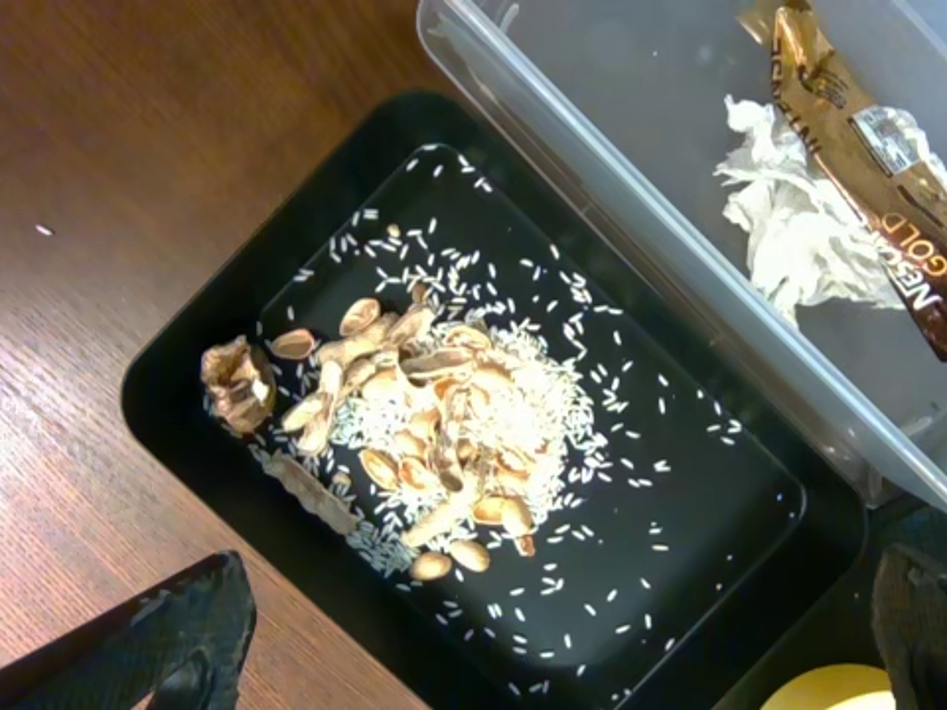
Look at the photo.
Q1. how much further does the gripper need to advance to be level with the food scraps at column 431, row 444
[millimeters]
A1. About 172 millimeters.

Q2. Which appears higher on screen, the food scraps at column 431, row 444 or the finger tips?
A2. The food scraps at column 431, row 444.

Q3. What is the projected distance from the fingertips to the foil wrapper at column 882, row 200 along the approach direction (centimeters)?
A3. About 18.1 centimeters.

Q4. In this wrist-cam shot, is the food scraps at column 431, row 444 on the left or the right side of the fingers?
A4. Left.

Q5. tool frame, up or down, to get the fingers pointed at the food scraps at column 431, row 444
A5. Down.

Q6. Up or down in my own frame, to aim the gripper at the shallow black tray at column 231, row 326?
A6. Down.

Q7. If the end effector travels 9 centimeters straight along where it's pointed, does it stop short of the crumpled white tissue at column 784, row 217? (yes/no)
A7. Yes.

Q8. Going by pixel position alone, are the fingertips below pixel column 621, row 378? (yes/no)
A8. Yes.

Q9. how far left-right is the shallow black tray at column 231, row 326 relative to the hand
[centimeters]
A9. Left by 14.8 centimeters.

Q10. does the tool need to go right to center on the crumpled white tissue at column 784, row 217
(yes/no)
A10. Yes.

